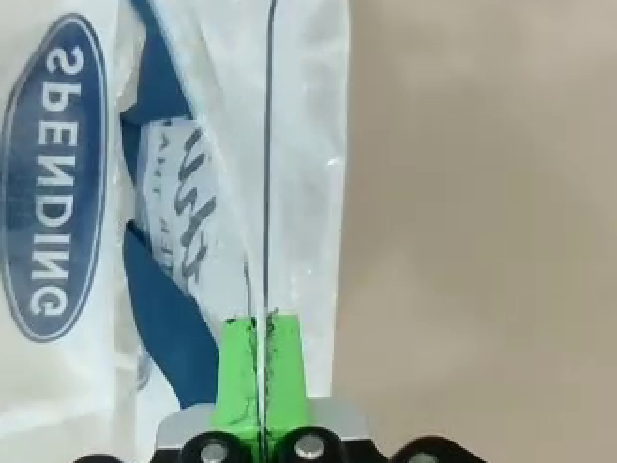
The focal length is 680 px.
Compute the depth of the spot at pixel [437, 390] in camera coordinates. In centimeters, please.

roughly 34.3 cm

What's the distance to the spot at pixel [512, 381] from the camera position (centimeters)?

roughly 33.1 cm

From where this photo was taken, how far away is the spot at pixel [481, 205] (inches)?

roughly 12.8 in

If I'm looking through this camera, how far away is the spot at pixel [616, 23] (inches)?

roughly 11.6 in

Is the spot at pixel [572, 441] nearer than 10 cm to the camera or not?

no

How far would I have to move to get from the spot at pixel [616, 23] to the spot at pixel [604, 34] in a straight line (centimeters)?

roughly 0.8 cm

